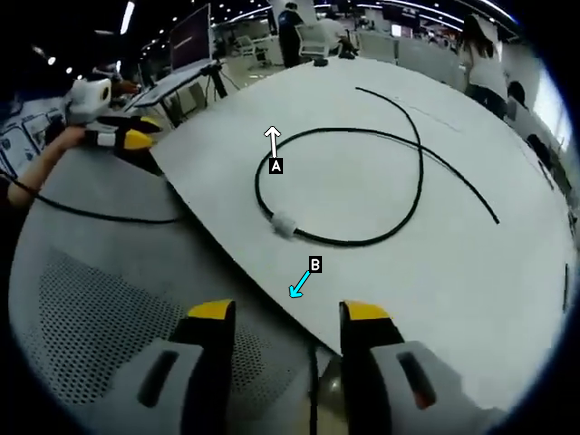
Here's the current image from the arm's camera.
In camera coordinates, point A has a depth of 37.9 cm.
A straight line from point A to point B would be 33.6 cm long.
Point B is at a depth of 20.1 cm.
